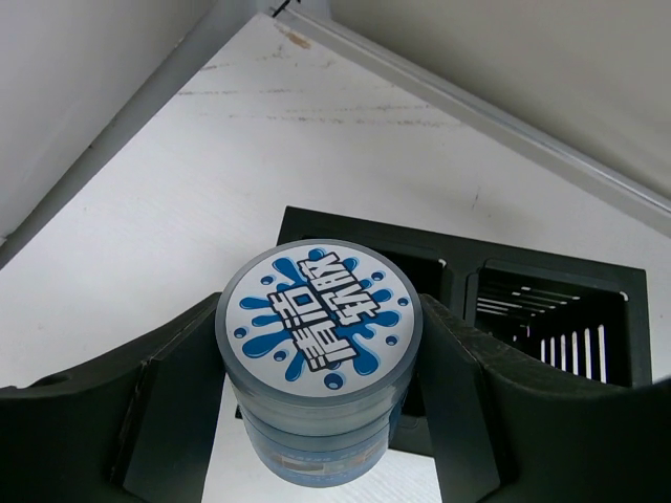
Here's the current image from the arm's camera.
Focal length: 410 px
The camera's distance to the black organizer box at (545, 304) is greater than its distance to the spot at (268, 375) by 130 mm.
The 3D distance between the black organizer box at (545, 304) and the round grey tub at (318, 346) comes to 176 mm.
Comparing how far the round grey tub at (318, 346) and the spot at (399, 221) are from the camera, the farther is the spot at (399, 221).
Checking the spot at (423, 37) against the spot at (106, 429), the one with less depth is the spot at (106, 429).
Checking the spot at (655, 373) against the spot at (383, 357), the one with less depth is the spot at (383, 357).
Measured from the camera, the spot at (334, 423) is 108 mm away.
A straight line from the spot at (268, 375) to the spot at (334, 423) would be 22 mm long.
